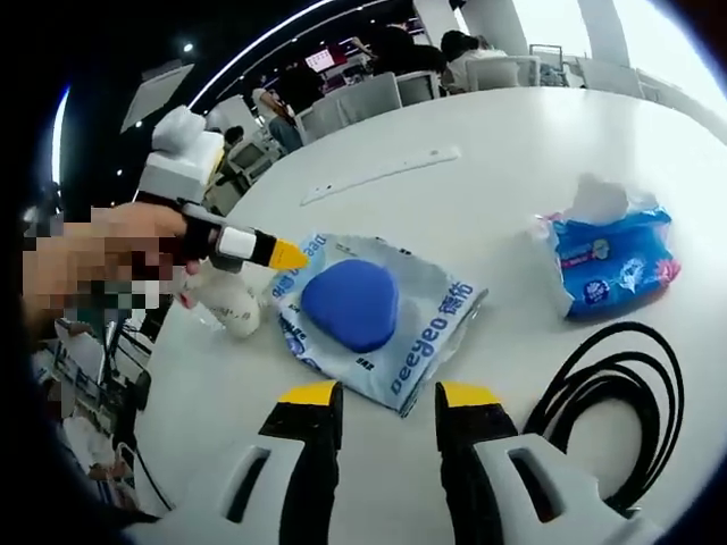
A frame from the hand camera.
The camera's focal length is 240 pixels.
Comparing the surface at (350, 200) with the surface at (342, 310), the nearer to the camera is the surface at (342, 310).
The distance from the camera to the surface at (546, 257) is 0.168m.
From the surface at (479, 352) to the surface at (546, 257) it is 0.100m.
Measured from the camera, the farther of the surface at (391, 218) and the surface at (479, 352) is the surface at (391, 218).
Looking through the camera, the surface at (209, 317) is about 0.326m away.
From the surface at (350, 200) to the surface at (341, 361) it is 0.264m.
Relative to the camera, the surface at (341, 361) sits at a depth of 0.179m.
